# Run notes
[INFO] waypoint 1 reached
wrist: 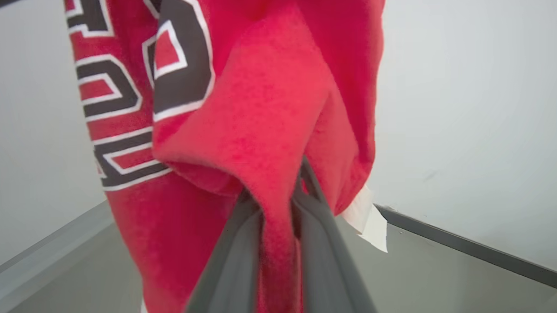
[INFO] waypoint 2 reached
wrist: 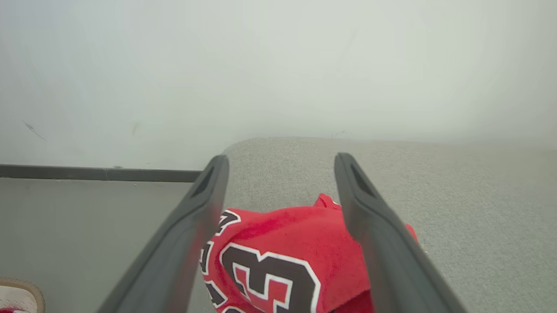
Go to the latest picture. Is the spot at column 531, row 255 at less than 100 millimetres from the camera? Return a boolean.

False

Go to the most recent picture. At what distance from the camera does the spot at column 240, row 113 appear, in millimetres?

716

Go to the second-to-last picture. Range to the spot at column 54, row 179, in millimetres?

605

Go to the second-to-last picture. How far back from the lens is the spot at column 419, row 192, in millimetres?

700

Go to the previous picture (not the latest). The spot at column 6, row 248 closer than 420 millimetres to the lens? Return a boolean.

False

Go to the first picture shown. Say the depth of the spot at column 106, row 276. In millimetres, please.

648

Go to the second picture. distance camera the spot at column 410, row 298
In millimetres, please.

60

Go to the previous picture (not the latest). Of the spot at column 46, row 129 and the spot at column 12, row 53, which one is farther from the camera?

spot at column 46, row 129

